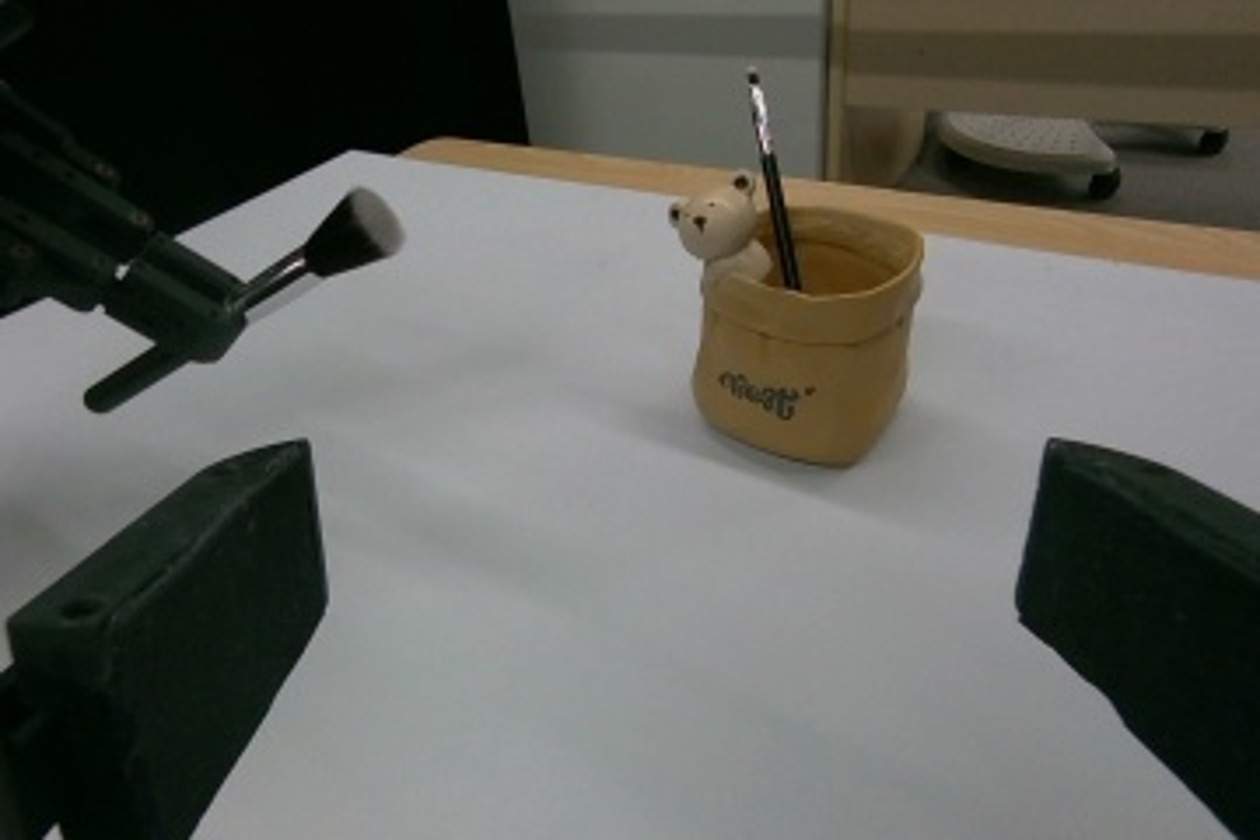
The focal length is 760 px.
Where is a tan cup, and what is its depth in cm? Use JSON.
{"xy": [799, 362], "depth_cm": 26.4}
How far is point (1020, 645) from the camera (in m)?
0.224
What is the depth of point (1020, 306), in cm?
35.8
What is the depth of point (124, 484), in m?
0.350
